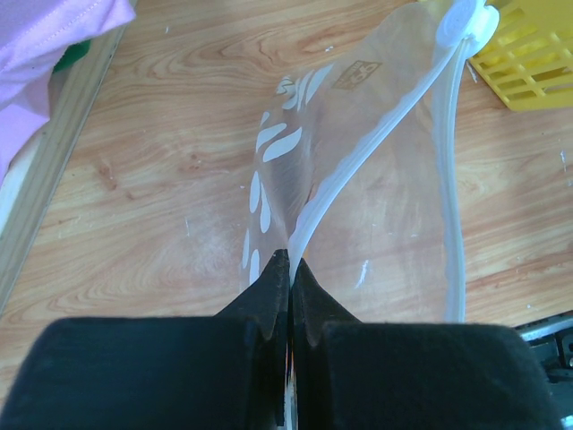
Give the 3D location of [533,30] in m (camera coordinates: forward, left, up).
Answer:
(0.267, -0.186, 0.145)

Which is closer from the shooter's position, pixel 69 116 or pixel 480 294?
pixel 69 116

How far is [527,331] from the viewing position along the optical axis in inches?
15.98

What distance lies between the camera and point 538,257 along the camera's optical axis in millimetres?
398

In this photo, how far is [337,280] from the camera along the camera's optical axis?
38.4cm

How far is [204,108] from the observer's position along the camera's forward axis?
0.359m

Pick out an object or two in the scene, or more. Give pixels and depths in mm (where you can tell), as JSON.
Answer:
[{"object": "dotted bag", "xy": [386, 223], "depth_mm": 384}, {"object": "zipper", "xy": [377, 143]}]

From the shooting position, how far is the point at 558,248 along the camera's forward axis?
398 millimetres

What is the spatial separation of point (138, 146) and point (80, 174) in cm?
6.7

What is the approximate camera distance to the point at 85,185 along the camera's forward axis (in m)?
0.359

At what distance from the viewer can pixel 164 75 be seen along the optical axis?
35.4cm

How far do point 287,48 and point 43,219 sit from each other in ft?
1.012

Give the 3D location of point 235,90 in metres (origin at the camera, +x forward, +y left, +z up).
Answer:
(0.360, 0.058, 0.131)

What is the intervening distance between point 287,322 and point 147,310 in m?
0.336

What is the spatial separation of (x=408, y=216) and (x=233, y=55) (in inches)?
9.92

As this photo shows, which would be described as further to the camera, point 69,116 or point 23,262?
point 23,262

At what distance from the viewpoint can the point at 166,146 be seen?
36.0cm
